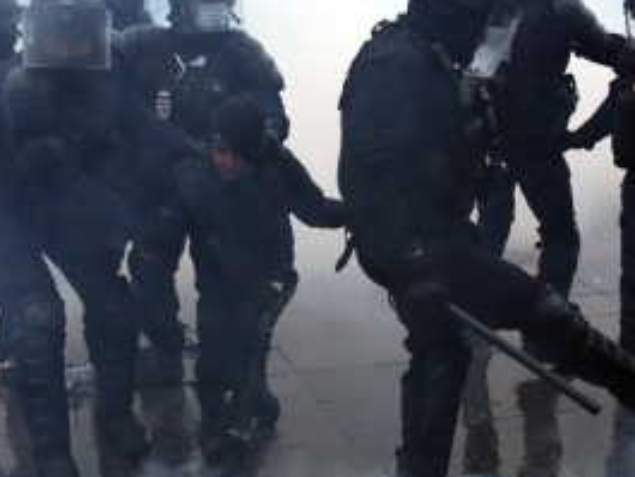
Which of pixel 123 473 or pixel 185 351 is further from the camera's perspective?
pixel 185 351

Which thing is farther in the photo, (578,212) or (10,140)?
(578,212)

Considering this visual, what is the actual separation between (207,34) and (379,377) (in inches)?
73.2

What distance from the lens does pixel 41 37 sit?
154 inches

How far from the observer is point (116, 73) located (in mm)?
4313

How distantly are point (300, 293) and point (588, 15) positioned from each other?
2459 mm

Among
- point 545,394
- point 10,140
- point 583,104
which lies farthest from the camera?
point 583,104

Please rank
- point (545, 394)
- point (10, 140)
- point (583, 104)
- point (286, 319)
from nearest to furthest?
point (10, 140) < point (545, 394) < point (286, 319) < point (583, 104)

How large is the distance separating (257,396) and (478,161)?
1511mm

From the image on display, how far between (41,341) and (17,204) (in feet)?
1.77

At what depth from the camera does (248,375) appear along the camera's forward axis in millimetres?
4168

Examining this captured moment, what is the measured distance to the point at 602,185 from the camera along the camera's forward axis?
9976 mm

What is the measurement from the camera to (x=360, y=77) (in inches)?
133

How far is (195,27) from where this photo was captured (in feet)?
16.2

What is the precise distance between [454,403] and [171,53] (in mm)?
2311

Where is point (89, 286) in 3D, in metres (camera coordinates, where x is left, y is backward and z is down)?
(0.94, -4.25, 0.20)

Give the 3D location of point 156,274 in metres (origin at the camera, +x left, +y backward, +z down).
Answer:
(0.76, -4.92, 0.17)

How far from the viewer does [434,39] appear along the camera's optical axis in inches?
138

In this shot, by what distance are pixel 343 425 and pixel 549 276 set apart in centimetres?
154

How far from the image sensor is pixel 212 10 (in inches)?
194

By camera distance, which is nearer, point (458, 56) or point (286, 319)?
point (458, 56)

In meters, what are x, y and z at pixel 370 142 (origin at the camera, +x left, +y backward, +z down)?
(-0.16, -3.30, -0.30)

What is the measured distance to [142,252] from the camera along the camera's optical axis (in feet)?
15.7
